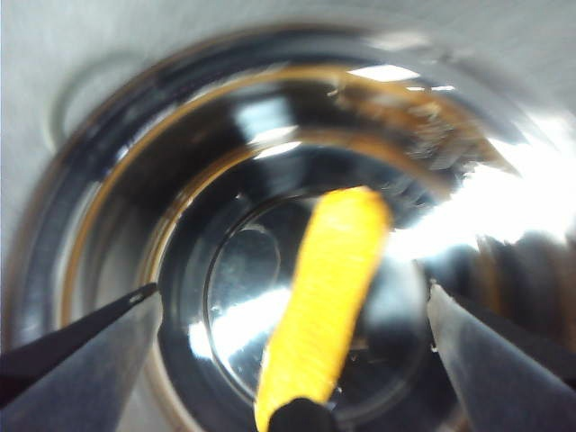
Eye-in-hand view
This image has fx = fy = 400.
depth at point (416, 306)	24.0 centimetres
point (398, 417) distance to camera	22.6 centimetres
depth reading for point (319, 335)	18.8 centimetres
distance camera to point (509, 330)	10.0 centimetres
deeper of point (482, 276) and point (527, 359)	point (482, 276)
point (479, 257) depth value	21.9 centimetres
